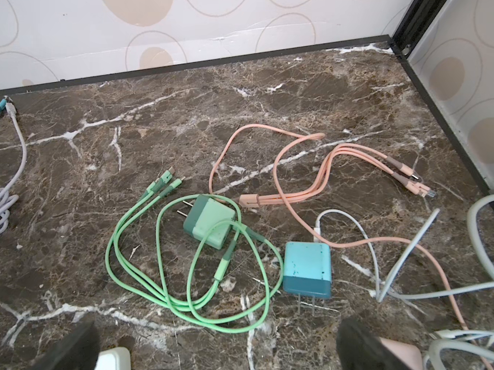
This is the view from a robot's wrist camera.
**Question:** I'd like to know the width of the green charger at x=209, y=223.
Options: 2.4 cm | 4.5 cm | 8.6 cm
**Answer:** 4.5 cm

